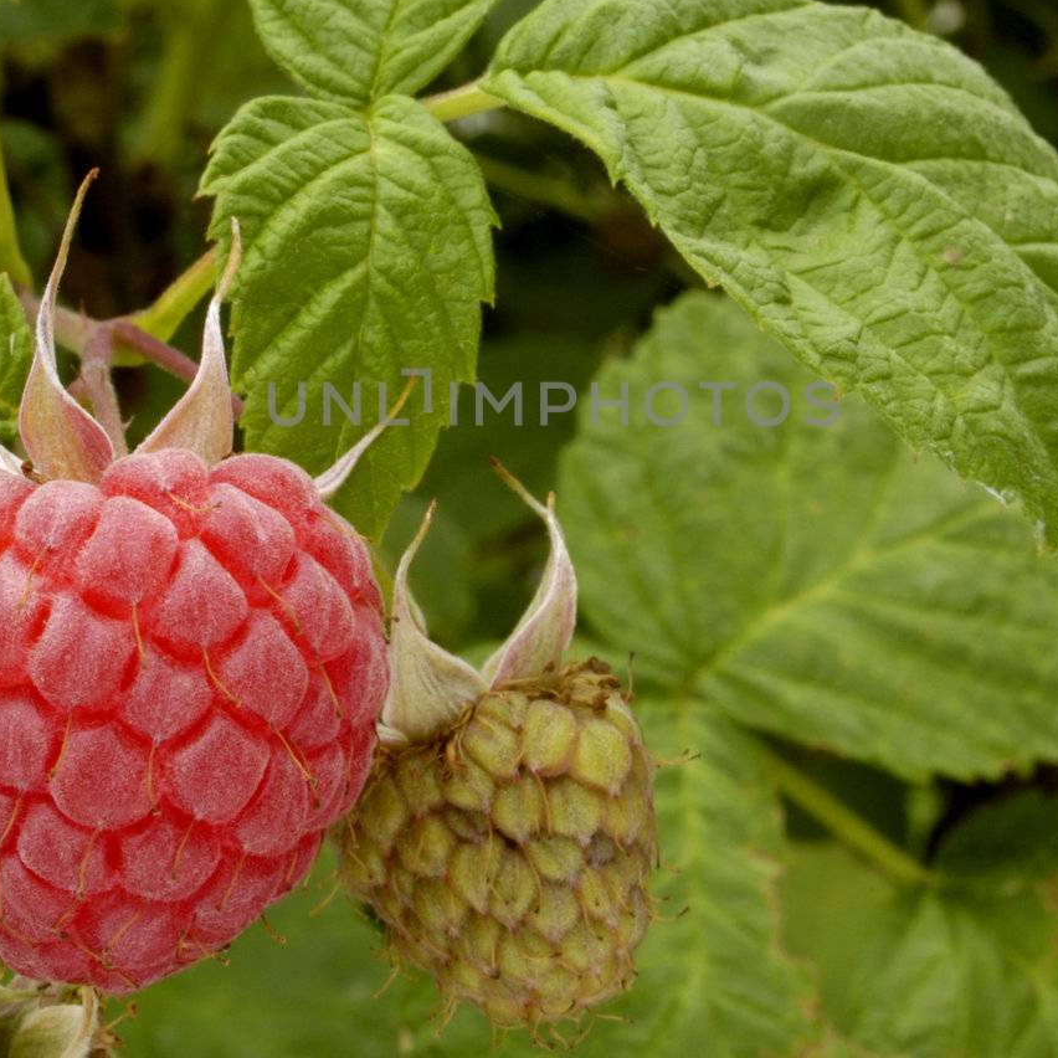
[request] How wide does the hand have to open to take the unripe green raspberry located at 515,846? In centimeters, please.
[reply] It's about 1.2 cm across.
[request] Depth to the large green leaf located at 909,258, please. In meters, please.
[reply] Roughly 0.119 m from the viewpoint.
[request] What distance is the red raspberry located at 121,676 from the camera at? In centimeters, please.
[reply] Around 10.3 cm.
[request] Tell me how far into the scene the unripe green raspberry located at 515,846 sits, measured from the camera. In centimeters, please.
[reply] The camera is 11.3 cm from the unripe green raspberry located at 515,846.
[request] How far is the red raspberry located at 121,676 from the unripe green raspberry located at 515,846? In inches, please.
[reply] I'd say 0.8 in.
